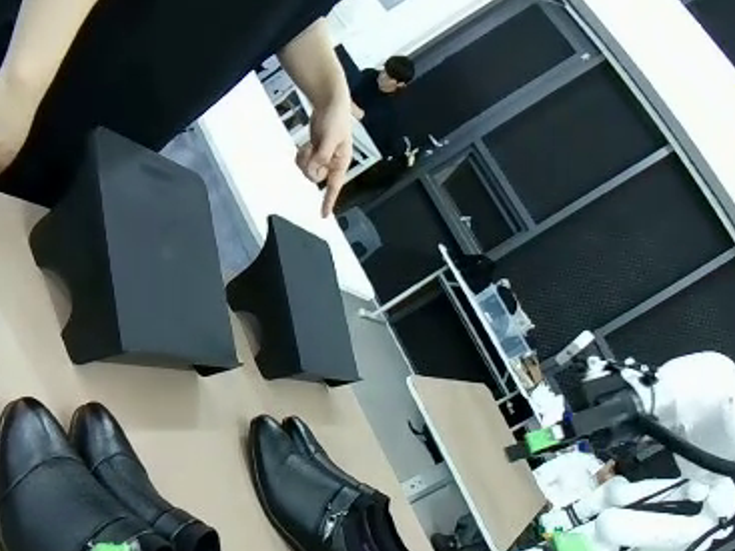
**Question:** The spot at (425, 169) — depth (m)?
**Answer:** roughly 5.050 meters

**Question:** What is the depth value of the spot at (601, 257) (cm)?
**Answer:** roughly 448.2 centimeters

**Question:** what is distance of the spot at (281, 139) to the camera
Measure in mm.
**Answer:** roughly 1919 millimeters

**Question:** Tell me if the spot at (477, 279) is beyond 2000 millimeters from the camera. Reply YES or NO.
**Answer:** YES

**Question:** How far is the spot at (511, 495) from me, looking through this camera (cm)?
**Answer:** roughly 237.2 centimeters

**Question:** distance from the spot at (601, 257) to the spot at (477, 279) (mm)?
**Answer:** roughly 841 millimeters

